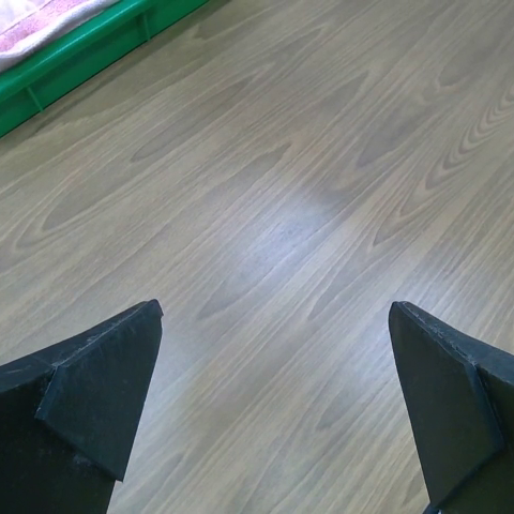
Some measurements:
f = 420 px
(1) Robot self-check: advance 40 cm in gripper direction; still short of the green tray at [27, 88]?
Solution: nope
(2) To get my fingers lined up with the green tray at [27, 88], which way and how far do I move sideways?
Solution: Best guess: 8 in to the left.
